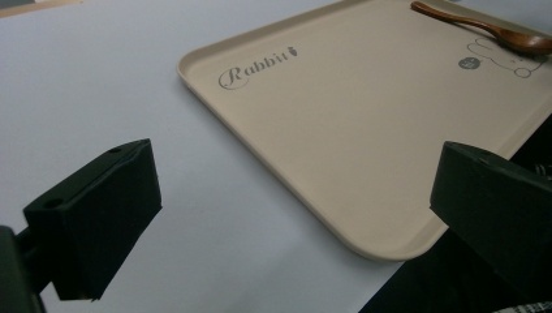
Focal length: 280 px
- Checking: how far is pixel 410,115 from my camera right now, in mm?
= 246
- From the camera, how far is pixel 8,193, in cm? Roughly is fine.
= 19
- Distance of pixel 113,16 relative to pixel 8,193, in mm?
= 279
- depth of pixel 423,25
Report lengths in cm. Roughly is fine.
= 36
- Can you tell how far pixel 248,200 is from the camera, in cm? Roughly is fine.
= 19
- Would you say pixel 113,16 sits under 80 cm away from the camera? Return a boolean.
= True
